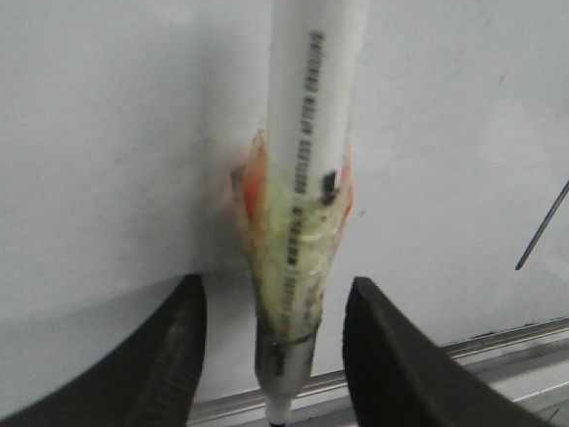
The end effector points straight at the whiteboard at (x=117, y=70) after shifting 0.027 metres left and 0.059 metres up.
